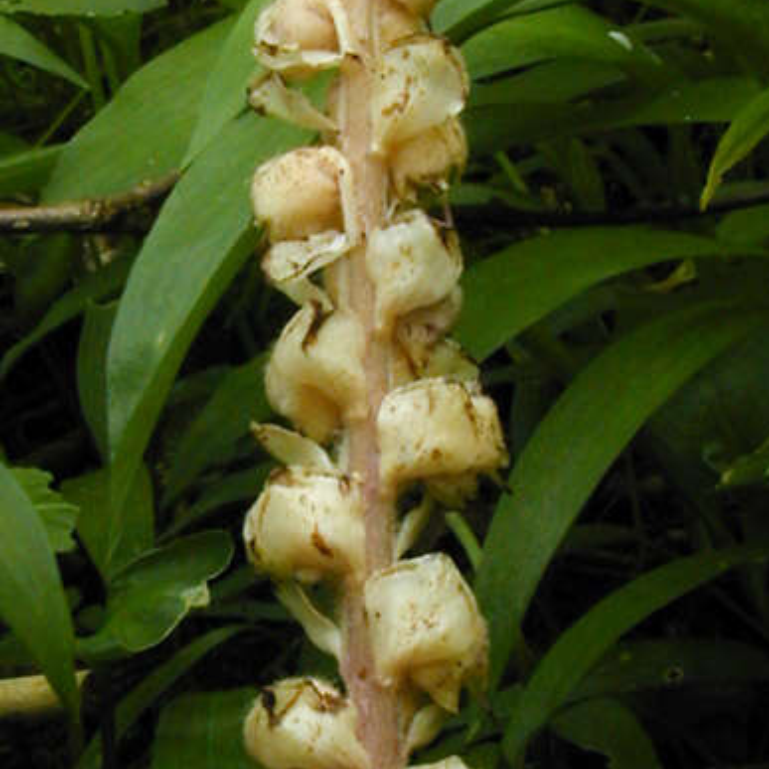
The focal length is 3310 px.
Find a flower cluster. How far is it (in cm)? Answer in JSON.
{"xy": [364, 406], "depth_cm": 41.3}
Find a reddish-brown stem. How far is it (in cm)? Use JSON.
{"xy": [376, 503], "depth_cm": 41.1}
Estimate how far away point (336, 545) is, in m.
0.40
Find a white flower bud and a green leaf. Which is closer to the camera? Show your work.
White flower bud: at (426, 626), depth ≈ 40.1 cm
Green leaf: at (179, 281), depth ≈ 45.1 cm
Depths: 40.1 < 45.1
Answer: white flower bud
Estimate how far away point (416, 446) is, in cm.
40.7
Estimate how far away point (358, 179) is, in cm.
41.8
